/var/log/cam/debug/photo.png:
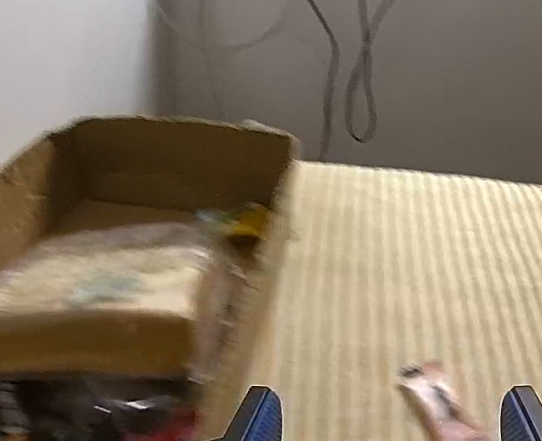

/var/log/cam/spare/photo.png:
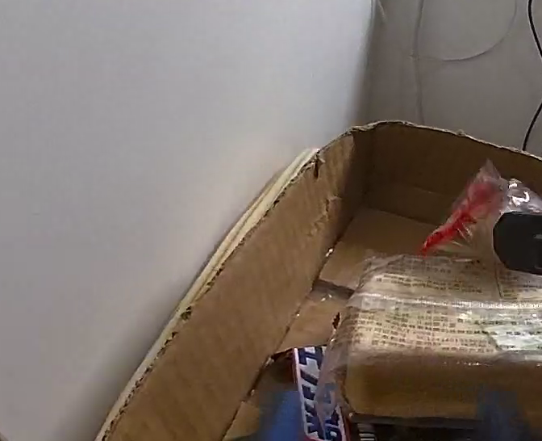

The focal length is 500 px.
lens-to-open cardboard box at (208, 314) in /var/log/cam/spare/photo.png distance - 18.0 centimeters
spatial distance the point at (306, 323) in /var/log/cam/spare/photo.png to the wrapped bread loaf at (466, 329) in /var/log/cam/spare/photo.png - 9.5 centimeters
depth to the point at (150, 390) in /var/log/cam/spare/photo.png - 15.0 centimeters
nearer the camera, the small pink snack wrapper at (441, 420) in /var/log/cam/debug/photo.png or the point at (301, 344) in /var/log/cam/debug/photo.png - the small pink snack wrapper at (441, 420) in /var/log/cam/debug/photo.png
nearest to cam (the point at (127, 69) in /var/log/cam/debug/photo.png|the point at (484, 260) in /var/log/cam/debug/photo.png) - the point at (484, 260) in /var/log/cam/debug/photo.png
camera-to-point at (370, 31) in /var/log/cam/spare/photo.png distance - 58.3 centimeters
